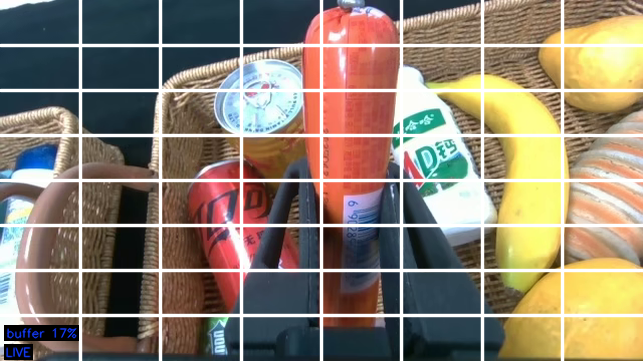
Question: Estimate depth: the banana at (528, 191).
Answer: Roughly 0.197 m

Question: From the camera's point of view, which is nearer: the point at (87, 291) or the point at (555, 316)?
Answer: The point at (555, 316)

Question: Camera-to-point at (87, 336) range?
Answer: Roughly 0.152 m

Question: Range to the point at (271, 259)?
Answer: Roughly 0.087 m

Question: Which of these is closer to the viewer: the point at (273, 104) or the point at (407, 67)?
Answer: The point at (273, 104)

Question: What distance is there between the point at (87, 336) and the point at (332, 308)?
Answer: Roughly 0.121 m

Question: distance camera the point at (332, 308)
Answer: Roughly 0.123 m

